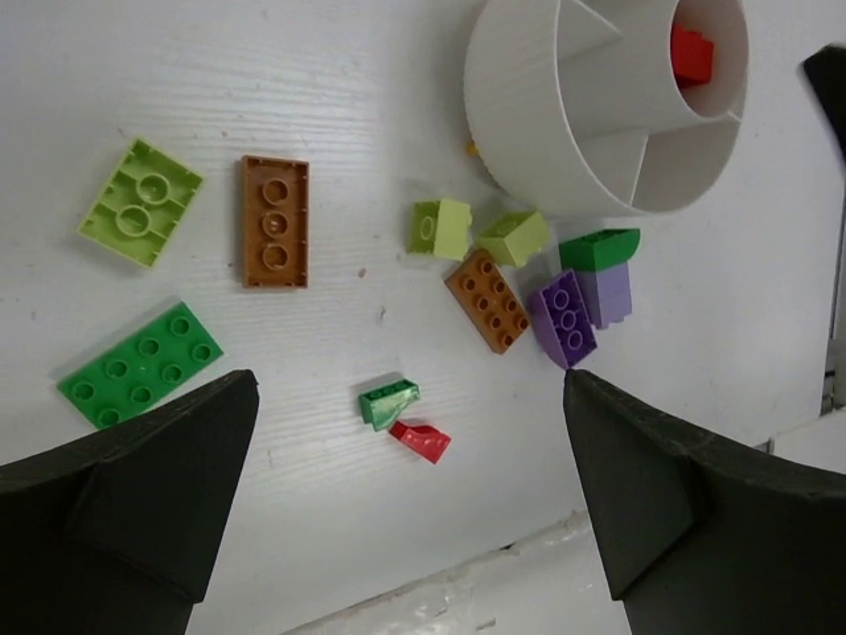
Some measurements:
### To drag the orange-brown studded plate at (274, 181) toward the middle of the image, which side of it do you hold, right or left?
right

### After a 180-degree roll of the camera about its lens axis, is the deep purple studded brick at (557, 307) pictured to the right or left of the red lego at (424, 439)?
left

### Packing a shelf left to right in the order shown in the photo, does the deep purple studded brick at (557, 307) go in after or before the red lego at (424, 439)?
after

